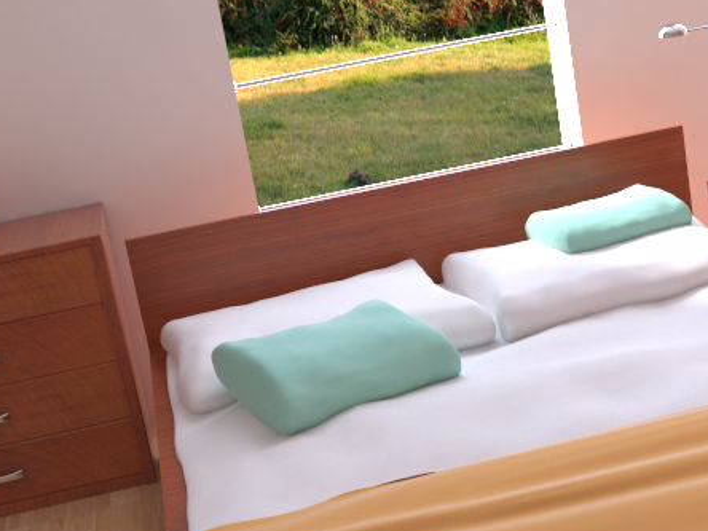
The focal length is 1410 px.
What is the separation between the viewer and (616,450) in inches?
88.7

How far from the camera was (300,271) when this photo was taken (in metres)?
3.50

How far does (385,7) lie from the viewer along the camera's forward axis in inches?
226

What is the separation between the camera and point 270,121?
5.75 m

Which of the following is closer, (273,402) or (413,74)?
(273,402)

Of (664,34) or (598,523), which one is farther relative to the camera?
(664,34)

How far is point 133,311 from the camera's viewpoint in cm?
371

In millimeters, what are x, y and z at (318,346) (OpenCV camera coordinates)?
(-70, 159, 2768)

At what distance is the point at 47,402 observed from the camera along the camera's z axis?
10.9 ft

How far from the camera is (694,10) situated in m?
3.78

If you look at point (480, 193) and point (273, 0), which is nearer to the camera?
point (480, 193)

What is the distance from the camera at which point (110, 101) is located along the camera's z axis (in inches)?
141

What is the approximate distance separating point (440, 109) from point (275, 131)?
0.70m

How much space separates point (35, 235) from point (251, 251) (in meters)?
0.52

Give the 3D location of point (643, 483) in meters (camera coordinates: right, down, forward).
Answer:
(0.44, 0.33, 2.14)

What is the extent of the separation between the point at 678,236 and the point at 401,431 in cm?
97

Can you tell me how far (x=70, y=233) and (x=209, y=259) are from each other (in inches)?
13.7

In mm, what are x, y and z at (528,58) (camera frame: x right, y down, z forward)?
(722, -856, 5843)

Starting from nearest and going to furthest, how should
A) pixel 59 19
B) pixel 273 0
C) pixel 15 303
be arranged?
1. pixel 15 303
2. pixel 59 19
3. pixel 273 0

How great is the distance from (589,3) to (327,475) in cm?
179

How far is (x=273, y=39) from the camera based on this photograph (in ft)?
18.6

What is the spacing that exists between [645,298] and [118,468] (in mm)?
1300

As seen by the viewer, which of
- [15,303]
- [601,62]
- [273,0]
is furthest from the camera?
[273,0]
